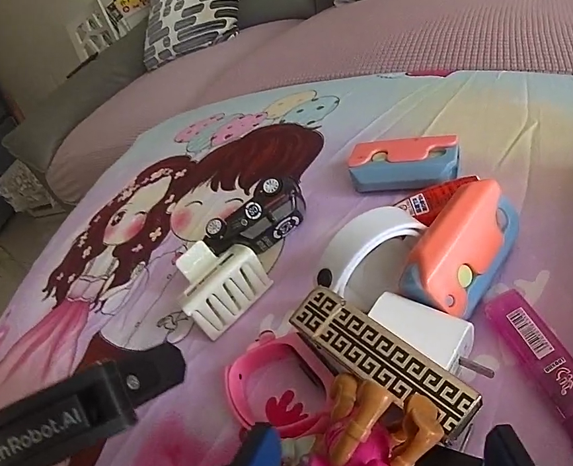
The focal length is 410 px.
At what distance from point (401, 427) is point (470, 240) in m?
0.10

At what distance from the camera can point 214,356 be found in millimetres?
221

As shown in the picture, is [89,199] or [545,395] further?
[89,199]

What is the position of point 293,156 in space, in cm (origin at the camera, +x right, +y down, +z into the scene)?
(0.4, -6.3, 33.1)

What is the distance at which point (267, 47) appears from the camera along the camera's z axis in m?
0.72

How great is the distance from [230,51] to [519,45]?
68.9 cm

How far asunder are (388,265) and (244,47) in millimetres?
849

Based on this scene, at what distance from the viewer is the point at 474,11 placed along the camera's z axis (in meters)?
0.49

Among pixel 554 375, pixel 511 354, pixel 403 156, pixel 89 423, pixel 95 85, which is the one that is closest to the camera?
pixel 89 423

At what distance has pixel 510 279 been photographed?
17.3 cm

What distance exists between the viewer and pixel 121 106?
101.1cm

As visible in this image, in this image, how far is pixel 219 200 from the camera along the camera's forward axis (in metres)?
0.33

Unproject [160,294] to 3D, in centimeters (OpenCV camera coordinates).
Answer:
(-9.5, 4.1, 29.1)

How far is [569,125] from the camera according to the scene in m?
0.23

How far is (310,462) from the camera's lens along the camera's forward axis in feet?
0.33

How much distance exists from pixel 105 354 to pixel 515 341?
0.27m

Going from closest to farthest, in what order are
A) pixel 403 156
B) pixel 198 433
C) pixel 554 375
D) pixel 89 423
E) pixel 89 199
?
1. pixel 89 423
2. pixel 554 375
3. pixel 198 433
4. pixel 403 156
5. pixel 89 199

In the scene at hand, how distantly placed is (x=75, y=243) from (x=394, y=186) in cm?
36.0

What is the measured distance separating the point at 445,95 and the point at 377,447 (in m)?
0.30

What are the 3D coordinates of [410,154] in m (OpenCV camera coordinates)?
(0.075, -0.051, 0.243)

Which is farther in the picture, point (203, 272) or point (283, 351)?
point (203, 272)

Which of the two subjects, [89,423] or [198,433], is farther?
[198,433]

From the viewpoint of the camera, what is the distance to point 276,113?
1.359ft
